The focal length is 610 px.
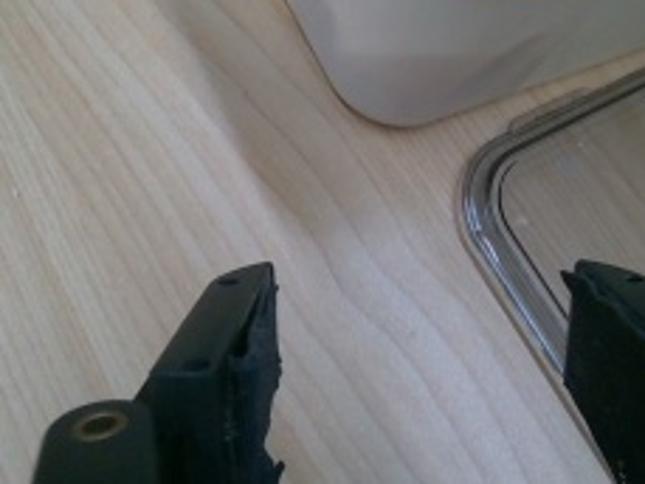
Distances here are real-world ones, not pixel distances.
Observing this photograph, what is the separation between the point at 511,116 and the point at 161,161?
122 mm

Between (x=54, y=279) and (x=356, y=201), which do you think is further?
(x=356, y=201)

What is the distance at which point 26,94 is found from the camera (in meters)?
0.19

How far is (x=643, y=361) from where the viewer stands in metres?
0.07

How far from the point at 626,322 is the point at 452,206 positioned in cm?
12.7

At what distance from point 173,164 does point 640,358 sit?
5.85 inches

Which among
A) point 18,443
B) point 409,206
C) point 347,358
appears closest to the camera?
point 18,443

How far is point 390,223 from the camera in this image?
19.7 cm

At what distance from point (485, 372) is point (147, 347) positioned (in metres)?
0.10

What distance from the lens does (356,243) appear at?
7.57 inches

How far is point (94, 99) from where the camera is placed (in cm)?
19.3

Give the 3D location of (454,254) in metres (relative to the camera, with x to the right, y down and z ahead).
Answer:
(0.043, 0.004, 0.197)

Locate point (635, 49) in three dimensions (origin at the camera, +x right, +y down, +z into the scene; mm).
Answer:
(124, -77, 236)

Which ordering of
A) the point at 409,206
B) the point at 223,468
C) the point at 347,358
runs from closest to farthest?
1. the point at 223,468
2. the point at 347,358
3. the point at 409,206

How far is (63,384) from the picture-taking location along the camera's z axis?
16.3cm

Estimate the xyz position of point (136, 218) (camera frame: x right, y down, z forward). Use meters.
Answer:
(-0.053, -0.007, 0.182)

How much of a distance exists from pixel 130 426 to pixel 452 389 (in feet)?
0.43

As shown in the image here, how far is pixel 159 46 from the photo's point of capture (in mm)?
203

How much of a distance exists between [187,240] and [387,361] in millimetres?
69

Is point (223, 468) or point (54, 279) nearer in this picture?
point (223, 468)

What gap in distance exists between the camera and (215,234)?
185 mm

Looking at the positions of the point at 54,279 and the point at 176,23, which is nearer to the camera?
the point at 54,279

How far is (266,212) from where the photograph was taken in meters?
0.19
